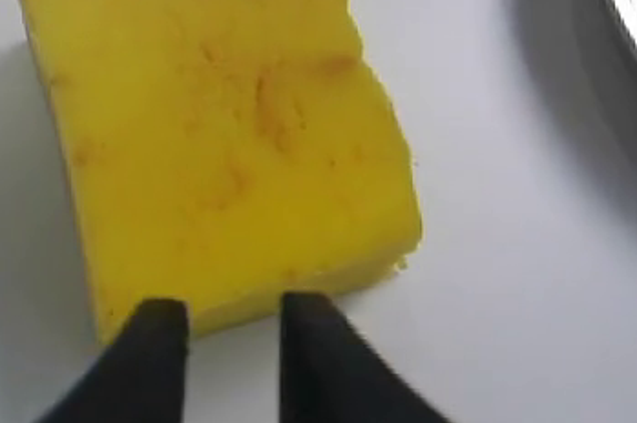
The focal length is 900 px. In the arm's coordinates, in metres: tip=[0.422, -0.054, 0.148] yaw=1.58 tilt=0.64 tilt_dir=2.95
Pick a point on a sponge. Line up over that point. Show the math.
Sponge: pixel (214, 110)
Spot straight below the gripper: (152, 400)
Gap right in the image ≈ 0.013 m
Gap up in the image ≈ 0.081 m
Image right, in the arm's axes = (cos(yaw), sin(yaw)) = (cos(1.58), sin(1.58)) = (-0.009, 1.000)
Image up, in the arm's axes = (-sin(yaw), cos(yaw)) = (-1.000, -0.009)
Move = gap right × image right + gap up × image up = 0.013 × (-0.009, 1.000) + 0.081 × (-1.000, -0.009) = (-0.081, 0.012) m
Target = tip + move = (0.422, -0.054) + (-0.081, 0.012) = (0.341, -0.042) m
Distance to move = √((-0.081)² + 0.012²) = 0.082 m
Lined up before moving (within 0.02 m)? 0.082 ≥ 0.02, so no
